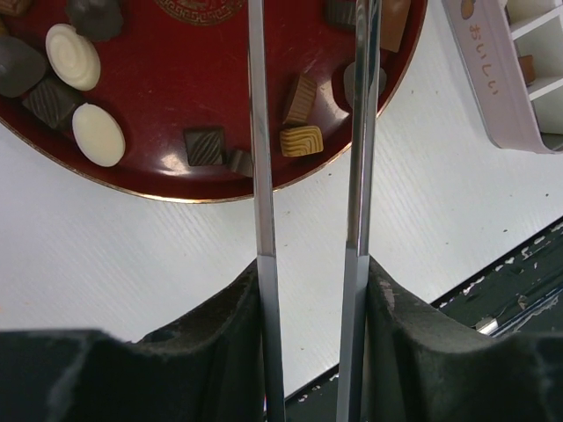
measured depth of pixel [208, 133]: 0.261 meters
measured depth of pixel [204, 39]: 0.261 meters
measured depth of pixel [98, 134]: 0.254 meters
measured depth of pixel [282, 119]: 0.267 meters
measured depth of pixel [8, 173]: 0.273 meters
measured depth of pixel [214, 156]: 0.265 meters
